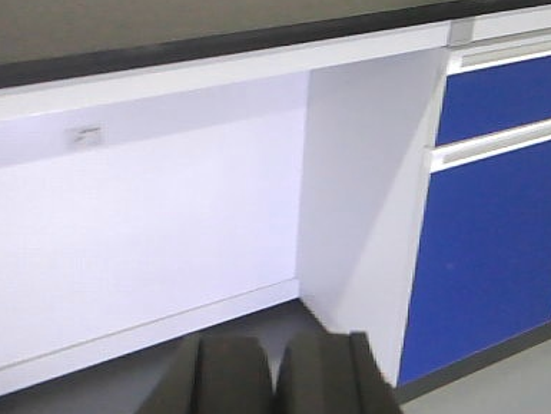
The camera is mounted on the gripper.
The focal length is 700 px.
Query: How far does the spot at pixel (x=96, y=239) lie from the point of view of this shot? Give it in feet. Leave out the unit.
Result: 4
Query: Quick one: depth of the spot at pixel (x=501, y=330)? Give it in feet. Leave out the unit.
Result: 4
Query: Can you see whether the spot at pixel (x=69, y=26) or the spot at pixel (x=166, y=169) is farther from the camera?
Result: spot at pixel (x=166, y=169)
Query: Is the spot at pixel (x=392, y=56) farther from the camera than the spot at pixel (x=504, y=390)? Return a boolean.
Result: False
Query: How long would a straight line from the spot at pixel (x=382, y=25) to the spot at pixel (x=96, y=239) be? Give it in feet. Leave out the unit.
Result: 2
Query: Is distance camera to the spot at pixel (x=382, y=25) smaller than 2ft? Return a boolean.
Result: False
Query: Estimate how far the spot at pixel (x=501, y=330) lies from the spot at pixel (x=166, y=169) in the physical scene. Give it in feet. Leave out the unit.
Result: 2
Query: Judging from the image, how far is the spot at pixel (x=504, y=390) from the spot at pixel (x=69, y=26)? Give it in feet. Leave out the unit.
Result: 3
